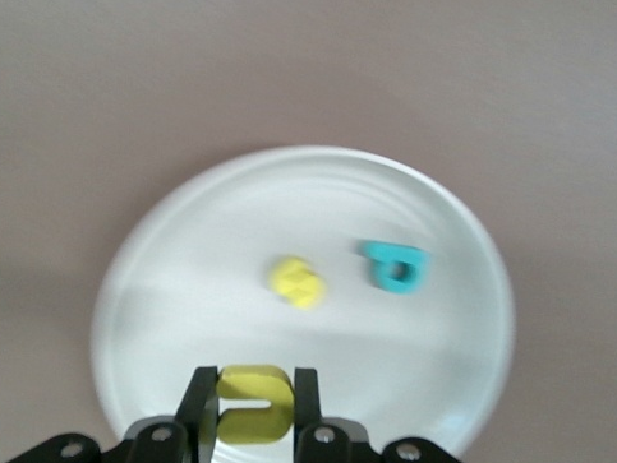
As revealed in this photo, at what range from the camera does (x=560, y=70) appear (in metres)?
0.244

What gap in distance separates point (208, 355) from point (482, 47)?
20.2 centimetres

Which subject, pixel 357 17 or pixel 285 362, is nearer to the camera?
pixel 357 17

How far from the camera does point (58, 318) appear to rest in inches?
9.54

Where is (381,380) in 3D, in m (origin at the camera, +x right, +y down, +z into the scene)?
(0.039, 0.080, 0.269)

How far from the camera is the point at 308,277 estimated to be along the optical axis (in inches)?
9.61

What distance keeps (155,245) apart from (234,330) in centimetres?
6.2

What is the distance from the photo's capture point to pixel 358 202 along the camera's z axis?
236 mm

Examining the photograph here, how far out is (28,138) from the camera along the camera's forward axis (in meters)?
0.219

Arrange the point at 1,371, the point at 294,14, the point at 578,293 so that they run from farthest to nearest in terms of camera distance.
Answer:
1. the point at 578,293
2. the point at 1,371
3. the point at 294,14

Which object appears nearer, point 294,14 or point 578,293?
point 294,14

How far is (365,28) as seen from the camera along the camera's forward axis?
22.6 cm

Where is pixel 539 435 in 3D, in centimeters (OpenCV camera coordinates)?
(13.7, 12.1, 29.9)

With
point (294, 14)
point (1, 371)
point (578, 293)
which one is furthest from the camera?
point (578, 293)

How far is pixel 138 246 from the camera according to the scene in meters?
0.214

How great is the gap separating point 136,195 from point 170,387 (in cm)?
10.0

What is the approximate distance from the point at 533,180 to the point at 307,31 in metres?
0.137

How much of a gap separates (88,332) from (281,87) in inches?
6.10

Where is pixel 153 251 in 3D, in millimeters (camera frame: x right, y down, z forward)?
(-70, 9, 222)

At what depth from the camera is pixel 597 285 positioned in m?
0.278

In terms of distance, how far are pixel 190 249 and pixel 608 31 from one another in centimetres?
22.8

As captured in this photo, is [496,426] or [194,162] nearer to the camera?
[194,162]

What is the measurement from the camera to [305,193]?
0.232 meters
